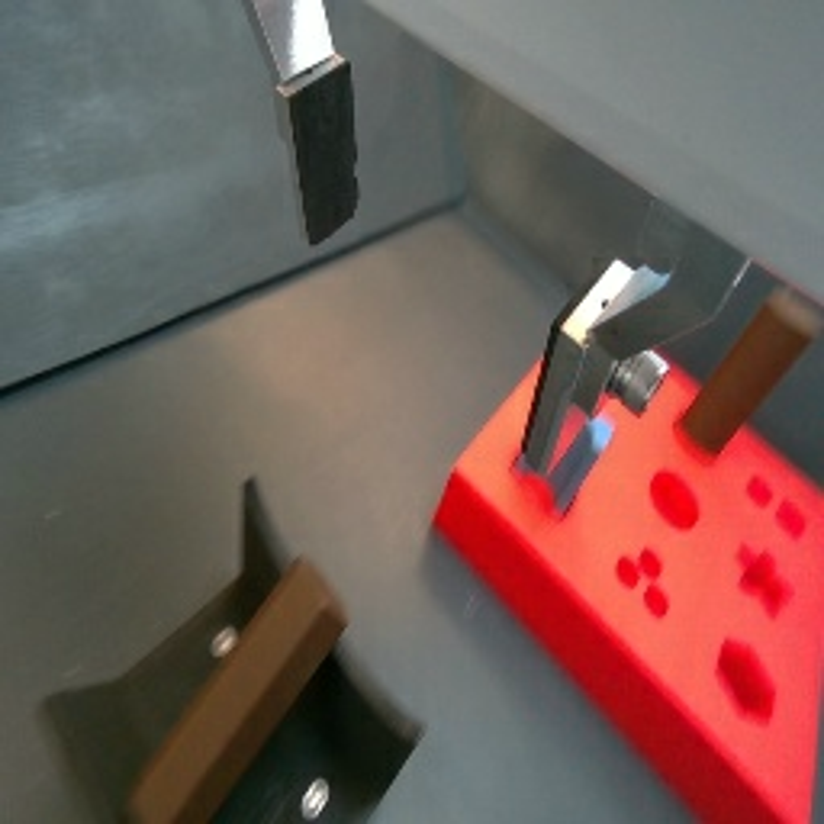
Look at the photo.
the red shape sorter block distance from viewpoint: 313 mm.
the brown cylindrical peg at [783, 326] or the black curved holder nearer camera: The black curved holder.
